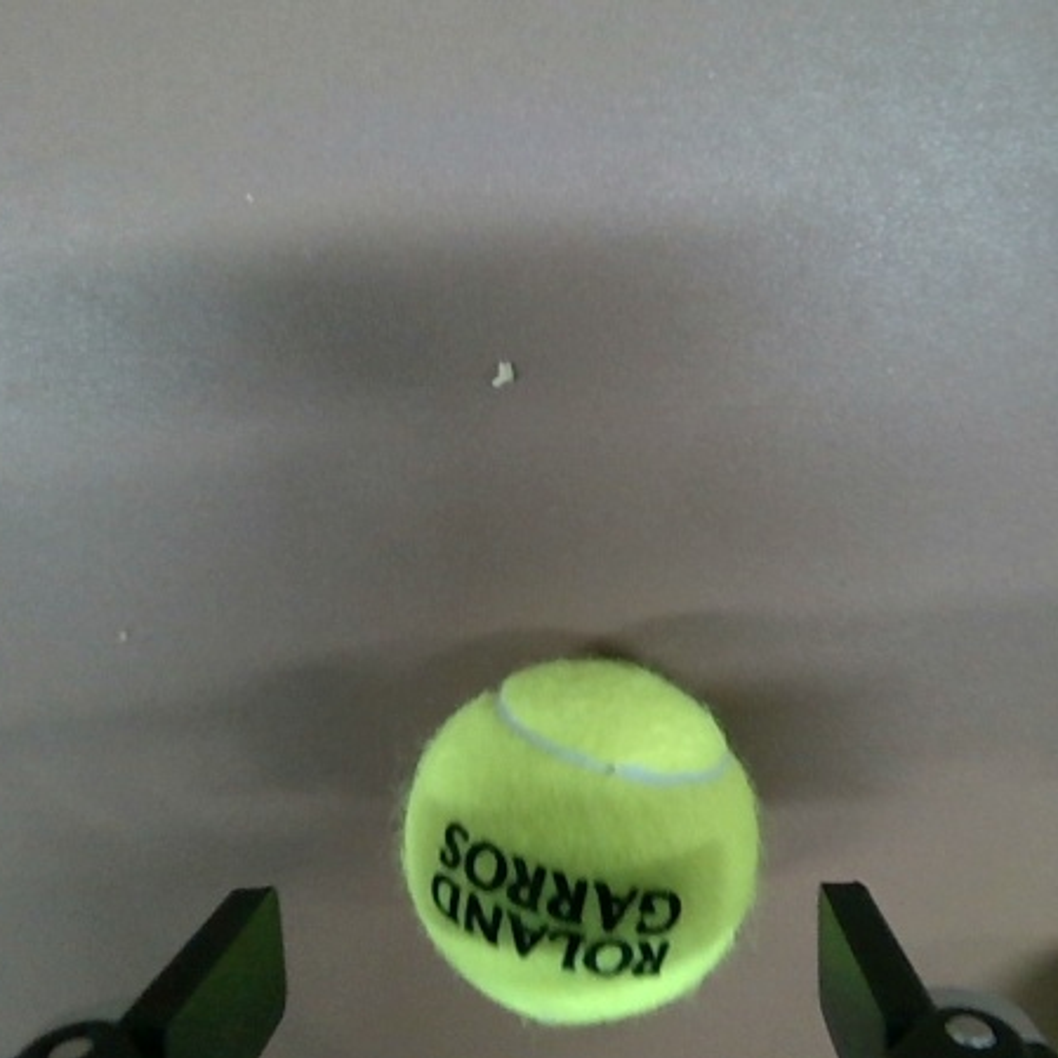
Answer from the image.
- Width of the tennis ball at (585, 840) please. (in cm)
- Approximately 6.4 centimetres.
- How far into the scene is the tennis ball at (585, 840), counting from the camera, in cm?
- I'd estimate 15.1 centimetres.
